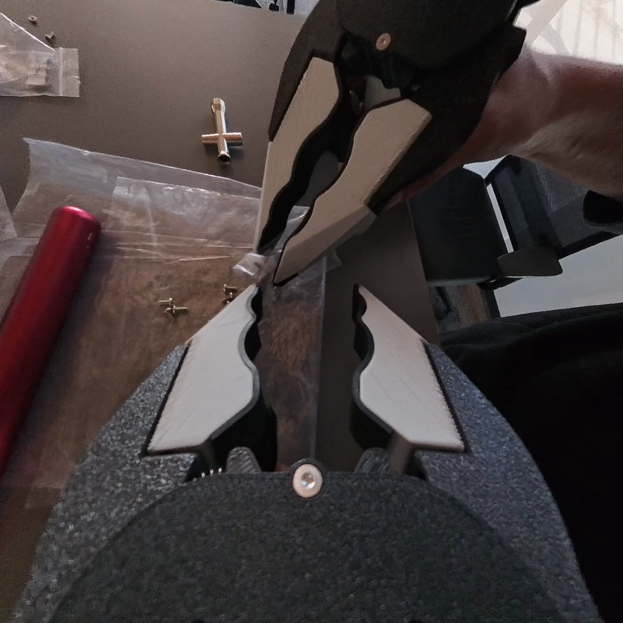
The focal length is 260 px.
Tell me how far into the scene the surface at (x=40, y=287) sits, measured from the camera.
122 millimetres
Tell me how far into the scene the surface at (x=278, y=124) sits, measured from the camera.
130 millimetres
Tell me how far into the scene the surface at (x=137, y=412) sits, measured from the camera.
69 millimetres
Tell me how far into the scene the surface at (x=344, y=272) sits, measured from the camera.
175 millimetres
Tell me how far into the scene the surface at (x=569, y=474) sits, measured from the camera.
137 millimetres
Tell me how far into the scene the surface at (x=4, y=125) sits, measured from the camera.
155 millimetres
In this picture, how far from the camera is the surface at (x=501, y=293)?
1263 millimetres
